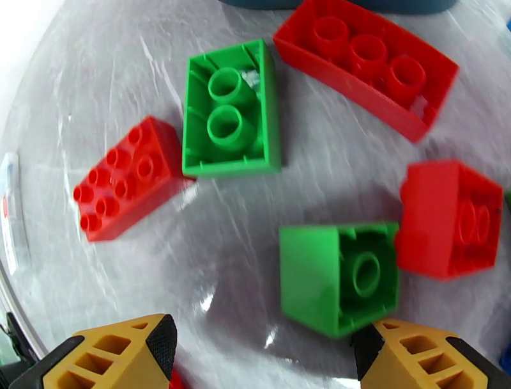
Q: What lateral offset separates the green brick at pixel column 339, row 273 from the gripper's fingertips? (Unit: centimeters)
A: 2.0 centimeters to the right
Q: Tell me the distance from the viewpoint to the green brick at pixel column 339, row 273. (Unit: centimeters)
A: ~7.4 centimeters
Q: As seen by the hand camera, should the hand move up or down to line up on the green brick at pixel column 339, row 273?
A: Up
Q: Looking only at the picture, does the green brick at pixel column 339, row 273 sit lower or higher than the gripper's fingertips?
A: Higher
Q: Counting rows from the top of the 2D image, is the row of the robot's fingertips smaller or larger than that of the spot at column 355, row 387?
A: Smaller
